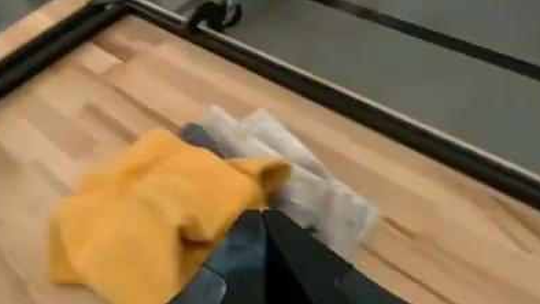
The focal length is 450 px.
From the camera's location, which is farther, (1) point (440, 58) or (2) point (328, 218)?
(1) point (440, 58)

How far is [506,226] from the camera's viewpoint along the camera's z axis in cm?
47.4

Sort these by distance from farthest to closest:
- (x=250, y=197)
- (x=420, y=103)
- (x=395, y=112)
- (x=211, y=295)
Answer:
1. (x=420, y=103)
2. (x=395, y=112)
3. (x=250, y=197)
4. (x=211, y=295)

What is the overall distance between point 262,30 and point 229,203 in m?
1.72

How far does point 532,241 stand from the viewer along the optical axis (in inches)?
18.15

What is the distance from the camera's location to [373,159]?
1.781 ft

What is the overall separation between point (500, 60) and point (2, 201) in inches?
69.59

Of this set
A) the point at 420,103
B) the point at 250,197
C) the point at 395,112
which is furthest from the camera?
the point at 420,103

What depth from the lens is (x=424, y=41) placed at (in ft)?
6.14

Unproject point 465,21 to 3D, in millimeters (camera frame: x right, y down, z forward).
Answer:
(800, -541, 1936)

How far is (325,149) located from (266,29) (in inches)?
61.30

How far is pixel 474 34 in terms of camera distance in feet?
6.17

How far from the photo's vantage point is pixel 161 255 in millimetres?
362

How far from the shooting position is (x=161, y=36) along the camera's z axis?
0.74m

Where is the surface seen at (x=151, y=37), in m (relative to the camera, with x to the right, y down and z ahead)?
(-0.202, -0.195, 0.744)

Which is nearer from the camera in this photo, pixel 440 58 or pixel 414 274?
pixel 414 274

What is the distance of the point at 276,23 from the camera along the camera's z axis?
2032mm

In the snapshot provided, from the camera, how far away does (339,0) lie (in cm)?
211.2

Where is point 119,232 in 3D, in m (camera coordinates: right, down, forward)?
(-0.143, 0.076, 0.411)

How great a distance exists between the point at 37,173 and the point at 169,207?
296 mm

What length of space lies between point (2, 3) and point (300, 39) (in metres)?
1.85

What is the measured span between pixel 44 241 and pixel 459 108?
1479mm
